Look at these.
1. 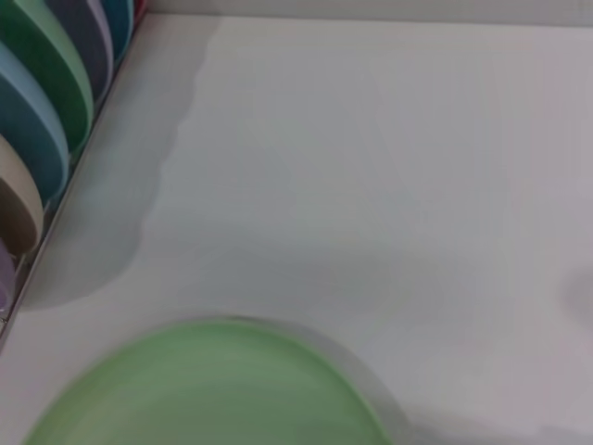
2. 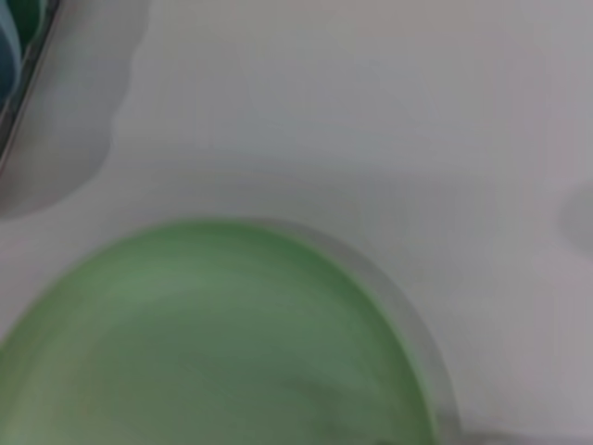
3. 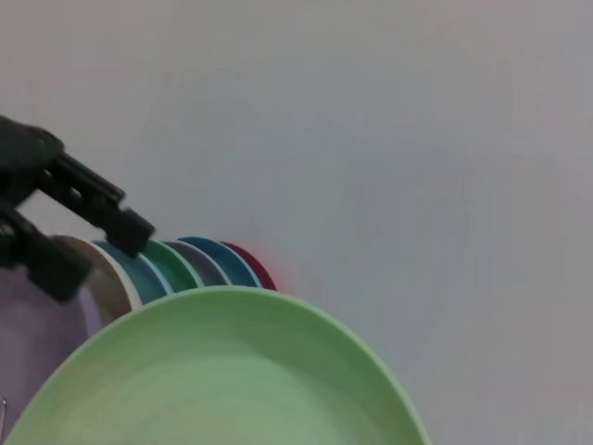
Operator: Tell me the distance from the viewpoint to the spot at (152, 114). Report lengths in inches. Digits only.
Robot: 26.3
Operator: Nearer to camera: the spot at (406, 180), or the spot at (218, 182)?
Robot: spot at (406, 180)
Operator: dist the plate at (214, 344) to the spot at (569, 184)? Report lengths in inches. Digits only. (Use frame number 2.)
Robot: 6.5
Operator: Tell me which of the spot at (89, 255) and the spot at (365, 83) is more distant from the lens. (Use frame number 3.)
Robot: spot at (365, 83)
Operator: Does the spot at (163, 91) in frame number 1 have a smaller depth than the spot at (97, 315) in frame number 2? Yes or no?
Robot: No
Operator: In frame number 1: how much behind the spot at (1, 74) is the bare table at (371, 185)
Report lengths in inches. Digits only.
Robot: 2.1
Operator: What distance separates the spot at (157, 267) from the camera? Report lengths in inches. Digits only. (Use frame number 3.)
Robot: 18.7
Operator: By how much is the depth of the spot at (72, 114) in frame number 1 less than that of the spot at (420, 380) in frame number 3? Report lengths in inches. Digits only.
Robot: 5.3
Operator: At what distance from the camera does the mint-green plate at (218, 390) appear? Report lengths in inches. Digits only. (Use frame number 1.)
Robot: 11.1
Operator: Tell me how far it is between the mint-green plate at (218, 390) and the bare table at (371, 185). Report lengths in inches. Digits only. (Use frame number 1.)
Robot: 5.6
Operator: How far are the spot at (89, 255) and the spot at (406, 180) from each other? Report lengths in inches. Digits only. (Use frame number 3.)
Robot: 10.7
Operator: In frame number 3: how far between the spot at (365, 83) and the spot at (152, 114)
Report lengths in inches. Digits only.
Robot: 10.8
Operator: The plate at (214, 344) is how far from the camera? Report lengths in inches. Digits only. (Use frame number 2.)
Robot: 9.6
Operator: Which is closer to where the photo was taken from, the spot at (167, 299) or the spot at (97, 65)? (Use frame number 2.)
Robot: spot at (167, 299)
